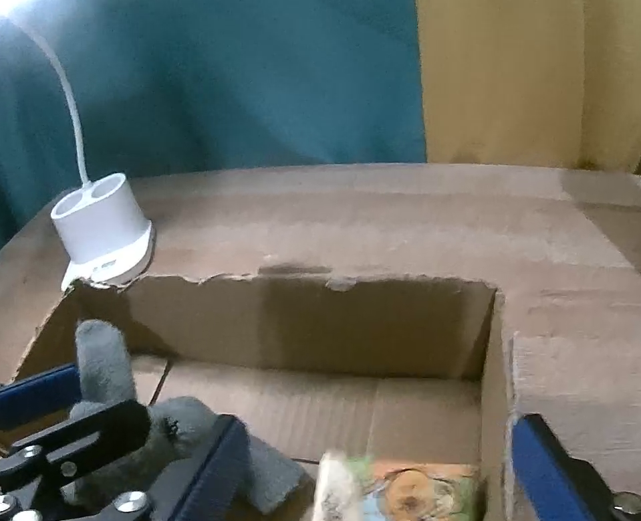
How far away does pixel (162, 164) sit from the point where this was shot in cm?
53.5 cm
How far from the camera would you say the tissue pack @ (396, 515) is in cm?
13.2 cm
Is it pixel (394, 378) or pixel (559, 265) that's closer to the camera?
pixel (394, 378)
